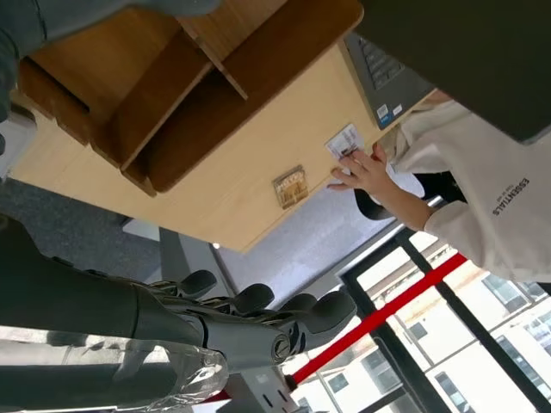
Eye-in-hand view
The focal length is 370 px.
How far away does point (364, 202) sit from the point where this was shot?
1.14 metres
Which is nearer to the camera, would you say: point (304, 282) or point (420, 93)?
point (420, 93)
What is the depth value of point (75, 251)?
1.57 metres
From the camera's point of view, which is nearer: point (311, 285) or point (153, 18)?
point (153, 18)
